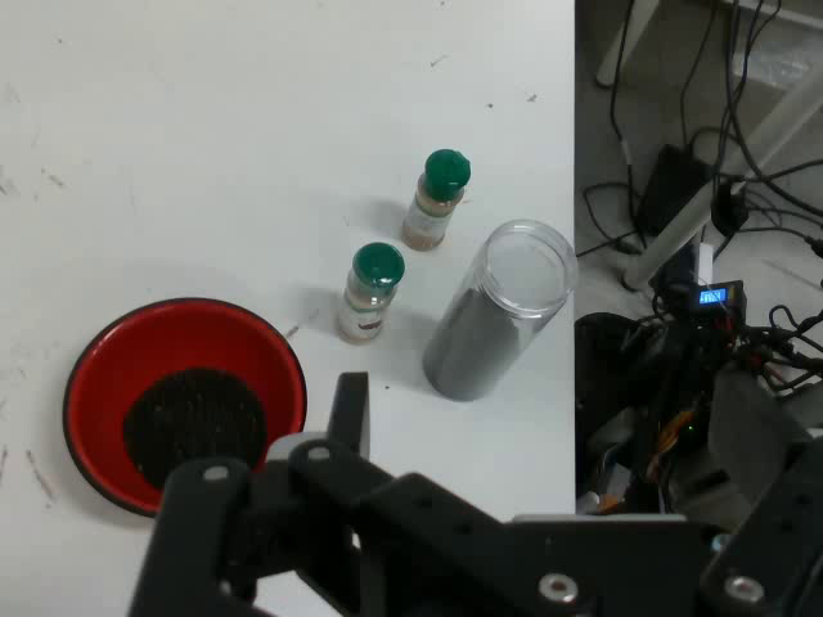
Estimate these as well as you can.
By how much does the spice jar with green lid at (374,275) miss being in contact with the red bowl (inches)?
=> 2 in
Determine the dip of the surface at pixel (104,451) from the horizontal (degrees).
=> 62°
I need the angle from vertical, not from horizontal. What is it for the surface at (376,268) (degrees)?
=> 88°
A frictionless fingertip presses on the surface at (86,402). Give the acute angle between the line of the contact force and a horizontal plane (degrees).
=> 27°
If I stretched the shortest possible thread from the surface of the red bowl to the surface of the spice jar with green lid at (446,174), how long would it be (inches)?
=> 6 in
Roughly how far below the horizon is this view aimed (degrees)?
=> 63°
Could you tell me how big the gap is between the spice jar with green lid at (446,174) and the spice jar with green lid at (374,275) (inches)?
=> 3 in
